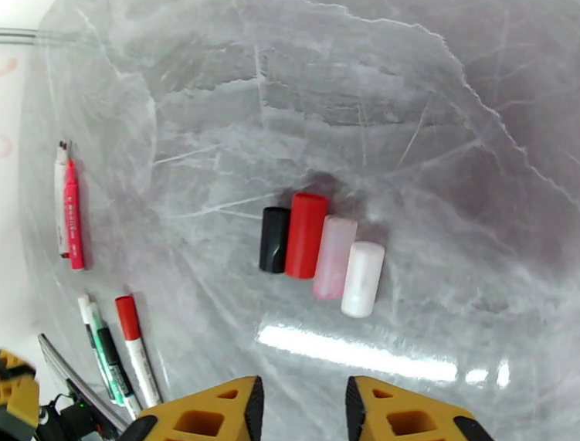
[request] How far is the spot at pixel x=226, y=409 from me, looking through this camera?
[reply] approximately 0.067 m
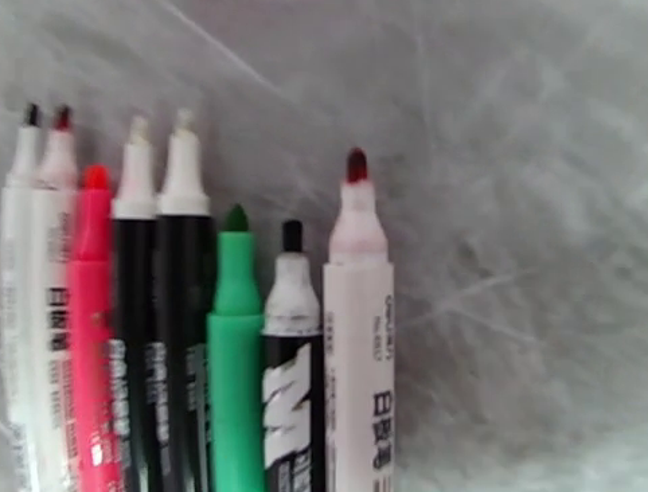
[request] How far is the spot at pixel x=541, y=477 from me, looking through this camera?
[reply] approximately 0.122 m
